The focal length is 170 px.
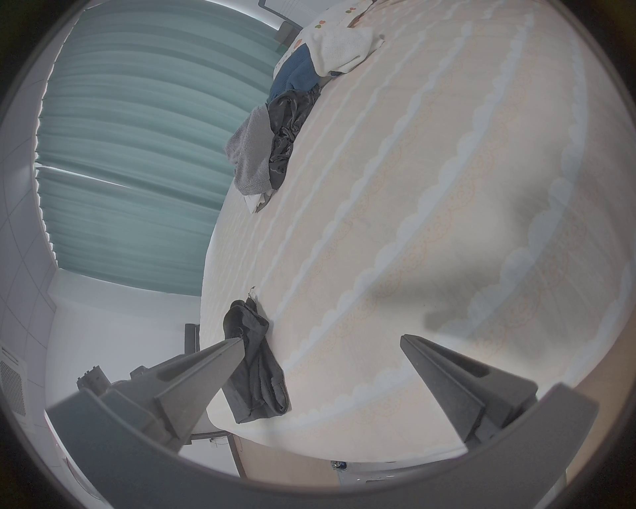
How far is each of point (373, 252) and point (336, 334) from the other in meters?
0.087

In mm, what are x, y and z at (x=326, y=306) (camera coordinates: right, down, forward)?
(9, 54, 178)

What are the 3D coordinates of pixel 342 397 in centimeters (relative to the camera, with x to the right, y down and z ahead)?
(2.3, 13.5, 13.3)

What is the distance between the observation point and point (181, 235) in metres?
1.616

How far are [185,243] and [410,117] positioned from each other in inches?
89.78

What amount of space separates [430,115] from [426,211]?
102 mm

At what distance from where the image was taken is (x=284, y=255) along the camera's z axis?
0.269m

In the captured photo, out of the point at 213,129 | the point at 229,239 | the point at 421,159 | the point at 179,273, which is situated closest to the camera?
the point at 421,159

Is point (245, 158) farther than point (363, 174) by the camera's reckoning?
Yes

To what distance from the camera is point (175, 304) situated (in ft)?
6.823

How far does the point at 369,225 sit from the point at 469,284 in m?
0.097

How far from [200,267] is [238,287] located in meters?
2.123

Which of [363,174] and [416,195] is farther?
[363,174]

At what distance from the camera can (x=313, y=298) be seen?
196 mm

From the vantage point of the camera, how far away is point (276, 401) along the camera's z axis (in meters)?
0.194

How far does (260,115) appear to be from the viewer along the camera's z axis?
11.55 inches

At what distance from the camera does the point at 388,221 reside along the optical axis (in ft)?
0.461

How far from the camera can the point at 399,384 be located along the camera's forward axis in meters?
0.102

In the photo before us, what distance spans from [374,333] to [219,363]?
113 mm

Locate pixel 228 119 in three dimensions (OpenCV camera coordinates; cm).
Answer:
(-72.0, -109.2, 105.8)

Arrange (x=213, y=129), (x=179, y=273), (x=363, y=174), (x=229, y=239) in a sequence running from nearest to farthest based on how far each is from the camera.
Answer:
1. (x=363, y=174)
2. (x=229, y=239)
3. (x=213, y=129)
4. (x=179, y=273)

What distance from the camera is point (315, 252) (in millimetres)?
210
